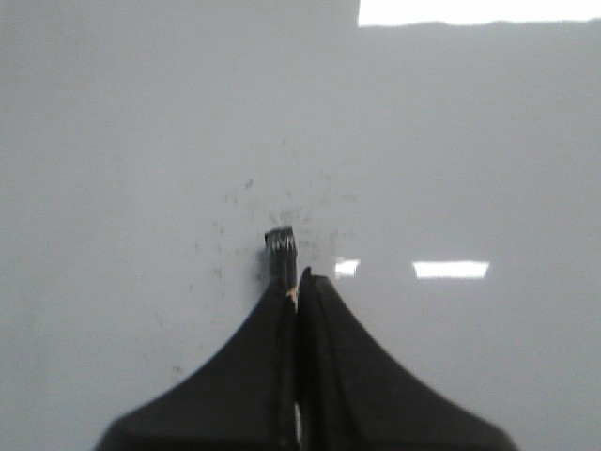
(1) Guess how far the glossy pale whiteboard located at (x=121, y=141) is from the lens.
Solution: 36.0 centimeters
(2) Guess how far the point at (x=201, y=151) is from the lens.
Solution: 35.5 centimeters
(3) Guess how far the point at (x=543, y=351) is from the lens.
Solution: 32.0 centimeters
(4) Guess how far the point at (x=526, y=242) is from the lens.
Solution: 33.6 centimeters
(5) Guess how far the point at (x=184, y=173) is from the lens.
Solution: 35.2 centimeters
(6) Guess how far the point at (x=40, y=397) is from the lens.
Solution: 33.0 centimeters
